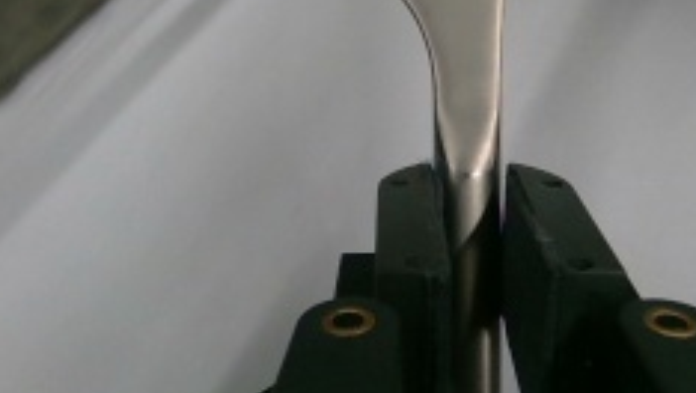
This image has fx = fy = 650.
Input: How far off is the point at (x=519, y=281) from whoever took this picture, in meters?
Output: Looks like 0.084 meters.
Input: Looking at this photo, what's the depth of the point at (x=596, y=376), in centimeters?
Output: Close to 7.2 centimeters.
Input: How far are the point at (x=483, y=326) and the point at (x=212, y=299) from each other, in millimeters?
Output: Just about 85 millimeters.
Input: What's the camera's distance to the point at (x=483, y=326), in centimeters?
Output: It's about 8.8 centimeters away.
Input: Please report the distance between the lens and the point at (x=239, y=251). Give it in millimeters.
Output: Maybe 163 millimeters.
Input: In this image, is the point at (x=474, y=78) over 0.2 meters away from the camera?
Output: No.
